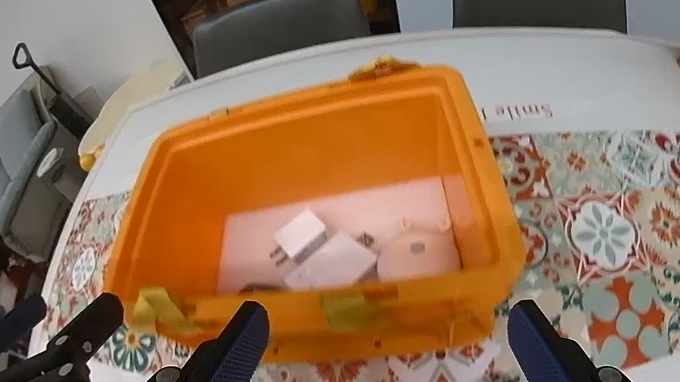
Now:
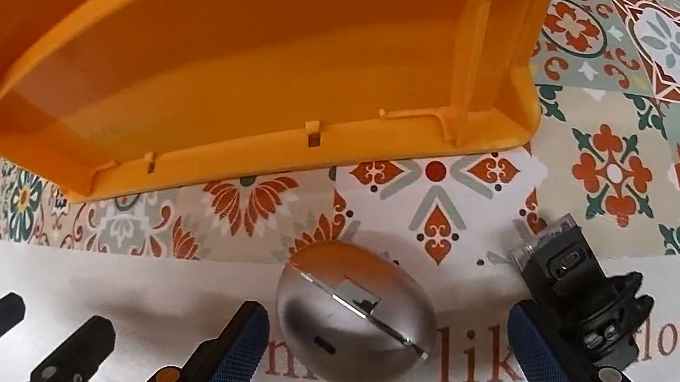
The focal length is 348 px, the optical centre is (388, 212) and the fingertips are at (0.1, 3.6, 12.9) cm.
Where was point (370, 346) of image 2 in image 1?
out of view
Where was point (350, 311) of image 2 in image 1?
out of view
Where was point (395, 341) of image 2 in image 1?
out of view
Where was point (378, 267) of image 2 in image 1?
out of view
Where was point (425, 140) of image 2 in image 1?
[434, 342]
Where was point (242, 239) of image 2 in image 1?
out of view
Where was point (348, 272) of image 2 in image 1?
out of view
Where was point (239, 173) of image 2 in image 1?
[333, 357]
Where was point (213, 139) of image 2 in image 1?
[318, 340]
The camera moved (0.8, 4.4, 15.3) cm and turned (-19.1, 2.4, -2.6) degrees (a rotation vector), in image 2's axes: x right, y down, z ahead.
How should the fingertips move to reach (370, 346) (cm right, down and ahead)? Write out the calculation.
In image 1: out of view, so can't triangulate
Depth by eye ≈ 11.0 cm
Right of the camera ≈ -0.6 cm
Down from the camera ≈ 4.5 cm
Offset = (right, down, depth) − fingertips = (-0.6, 4.5, 11.0) − (0.1, 3.6, 12.9) = (-0.7, 0.9, -1.9) cm
Between the fingers? yes
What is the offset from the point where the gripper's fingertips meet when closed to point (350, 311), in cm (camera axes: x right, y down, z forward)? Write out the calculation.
In image 1: out of view, so can't triangulate
Depth by eye ≈ 11.3 cm
Right of the camera = (x − centre x) × depth ÷ focal length = (350 − 388) × 11.3 ÷ 348 = -1.2 cm
Down from the camera = (y − centre y) × depth ÷ focal length = (311 − 212) × 11.3 ÷ 348 = 3.2 cm
Offset = (right, down, depth) − fingertips = (-1.2, 3.2, 11.3) − (0.1, 3.6, 12.9) = (-1.3, -0.4, -1.6) cm
Between the fingers? yes
